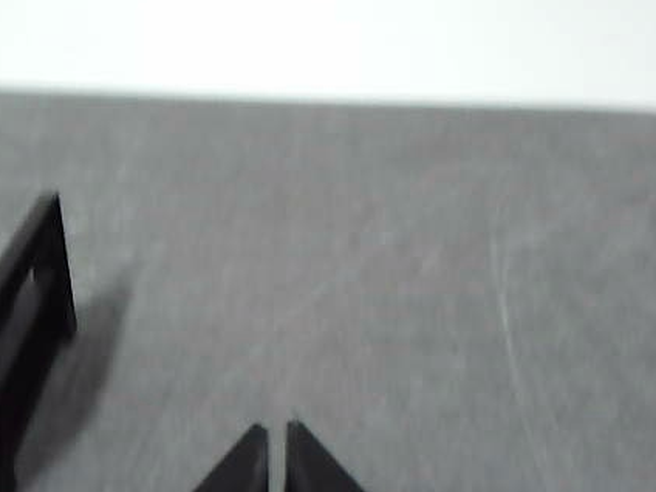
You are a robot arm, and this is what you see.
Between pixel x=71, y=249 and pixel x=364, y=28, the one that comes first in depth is pixel x=71, y=249.
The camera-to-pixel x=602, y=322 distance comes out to 0.412 m.
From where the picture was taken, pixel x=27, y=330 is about 0.292 m away.
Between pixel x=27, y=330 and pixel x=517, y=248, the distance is 0.322 m.
